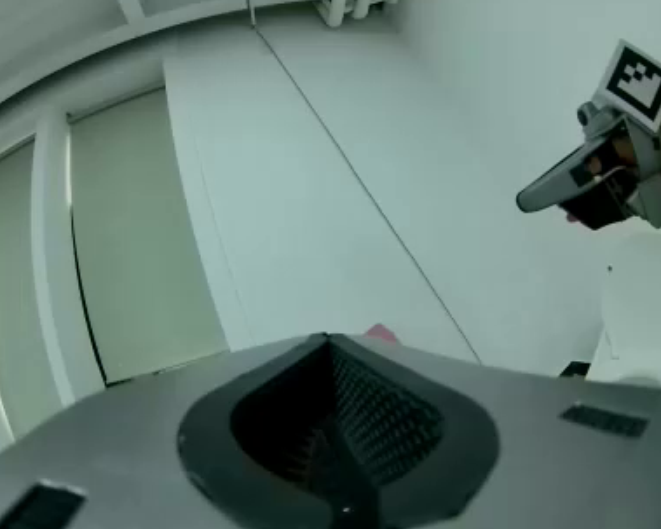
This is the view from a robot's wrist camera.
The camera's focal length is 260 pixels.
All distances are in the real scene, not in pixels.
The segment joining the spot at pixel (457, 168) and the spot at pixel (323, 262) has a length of 0.93 metres.
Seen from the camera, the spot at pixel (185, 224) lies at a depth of 1.28 metres.
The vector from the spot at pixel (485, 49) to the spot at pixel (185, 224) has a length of 1.97 metres.
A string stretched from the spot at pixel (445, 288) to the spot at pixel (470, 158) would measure 0.78 metres.
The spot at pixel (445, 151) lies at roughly 1.33 metres from the camera.
